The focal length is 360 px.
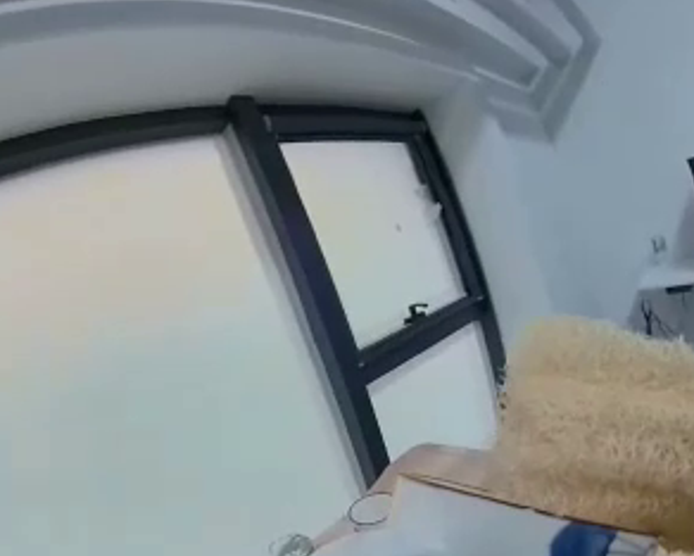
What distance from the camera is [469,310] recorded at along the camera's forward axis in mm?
1541

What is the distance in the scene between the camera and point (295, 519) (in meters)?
0.851

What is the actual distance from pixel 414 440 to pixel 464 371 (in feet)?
1.379

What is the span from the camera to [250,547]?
2.418ft

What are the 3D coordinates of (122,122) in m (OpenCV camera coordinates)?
(-0.542, -0.435, 0.836)

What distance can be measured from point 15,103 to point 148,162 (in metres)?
0.366

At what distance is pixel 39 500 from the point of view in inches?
18.93

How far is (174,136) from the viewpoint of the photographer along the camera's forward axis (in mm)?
970

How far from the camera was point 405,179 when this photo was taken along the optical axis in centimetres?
154.3

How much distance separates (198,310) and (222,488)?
46.8cm

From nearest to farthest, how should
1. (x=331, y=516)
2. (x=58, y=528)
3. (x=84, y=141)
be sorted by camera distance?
(x=58, y=528)
(x=84, y=141)
(x=331, y=516)

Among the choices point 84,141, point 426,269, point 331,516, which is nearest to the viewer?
point 84,141

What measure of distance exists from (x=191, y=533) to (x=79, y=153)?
3.310 feet

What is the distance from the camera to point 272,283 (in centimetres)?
104.2

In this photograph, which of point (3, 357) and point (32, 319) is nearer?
point (3, 357)

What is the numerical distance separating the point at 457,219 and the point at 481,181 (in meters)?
0.185

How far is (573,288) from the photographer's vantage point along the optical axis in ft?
5.638

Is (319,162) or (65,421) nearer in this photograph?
(65,421)

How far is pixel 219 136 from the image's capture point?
1.075m

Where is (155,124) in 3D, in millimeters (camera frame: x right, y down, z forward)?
(-477, -433, 893)

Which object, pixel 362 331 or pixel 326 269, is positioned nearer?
pixel 326 269

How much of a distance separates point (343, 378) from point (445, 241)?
0.877 m

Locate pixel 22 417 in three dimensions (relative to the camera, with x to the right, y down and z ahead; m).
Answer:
(-0.677, 0.246, 0.528)
